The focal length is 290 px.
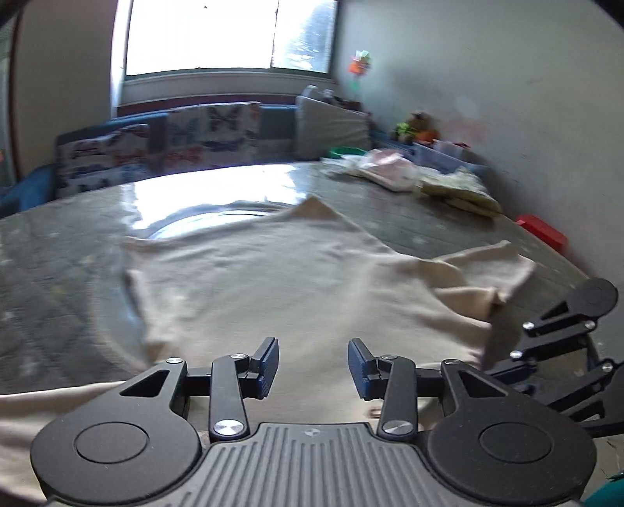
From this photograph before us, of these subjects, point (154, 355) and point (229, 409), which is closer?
point (229, 409)

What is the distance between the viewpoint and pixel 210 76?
1959 millimetres

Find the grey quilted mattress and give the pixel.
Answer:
[46,273]

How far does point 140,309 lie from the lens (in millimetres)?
227

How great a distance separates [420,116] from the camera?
179.8 centimetres

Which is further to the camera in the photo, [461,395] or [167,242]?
[167,242]

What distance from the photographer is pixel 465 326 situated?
23.9 cm

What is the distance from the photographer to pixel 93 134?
122.7cm

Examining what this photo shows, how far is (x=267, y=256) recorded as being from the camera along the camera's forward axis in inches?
12.61

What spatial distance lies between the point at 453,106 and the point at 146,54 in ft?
8.271

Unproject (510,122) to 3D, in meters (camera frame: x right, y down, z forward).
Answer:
(1.175, -0.907, 1.271)

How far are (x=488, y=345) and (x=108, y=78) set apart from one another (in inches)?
86.15

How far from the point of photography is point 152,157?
146.8cm

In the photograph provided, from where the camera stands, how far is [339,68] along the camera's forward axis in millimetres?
2430

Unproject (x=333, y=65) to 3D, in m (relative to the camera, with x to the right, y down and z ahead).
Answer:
(0.201, -2.195, 2.491)

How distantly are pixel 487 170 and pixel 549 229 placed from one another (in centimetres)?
57.6

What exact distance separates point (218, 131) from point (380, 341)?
1.755 metres

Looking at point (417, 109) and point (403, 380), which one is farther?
point (417, 109)

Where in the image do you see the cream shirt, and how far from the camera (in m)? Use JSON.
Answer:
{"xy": [296, 281], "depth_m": 0.290}
